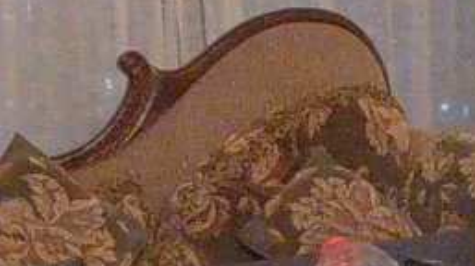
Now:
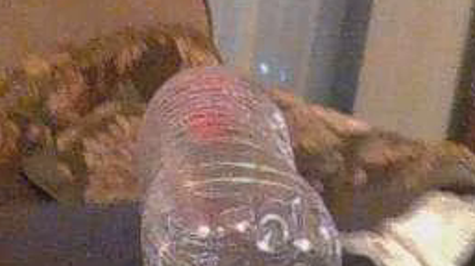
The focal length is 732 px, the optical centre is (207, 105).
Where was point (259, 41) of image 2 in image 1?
[436, 86]
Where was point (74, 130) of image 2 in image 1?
[278, 196]
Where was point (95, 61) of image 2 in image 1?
[285, 131]
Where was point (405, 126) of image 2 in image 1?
out of view
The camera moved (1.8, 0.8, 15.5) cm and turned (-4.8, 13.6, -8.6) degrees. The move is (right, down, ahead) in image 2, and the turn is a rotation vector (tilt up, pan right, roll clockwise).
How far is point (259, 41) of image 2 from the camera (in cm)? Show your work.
In image 1: (436, 86)
Lens distortion: small
Corrected for the turn = (436, 86) rotated by (4.8, -13.6, 8.6) degrees = (261, 47)
Disparity in y = 47 - 41 = 6 px, too small to triangulate
Estimated depth: about 307.9 cm
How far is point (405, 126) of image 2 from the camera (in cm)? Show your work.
In image 1: out of view, so can't triangulate
Estimated depth: about 257.8 cm
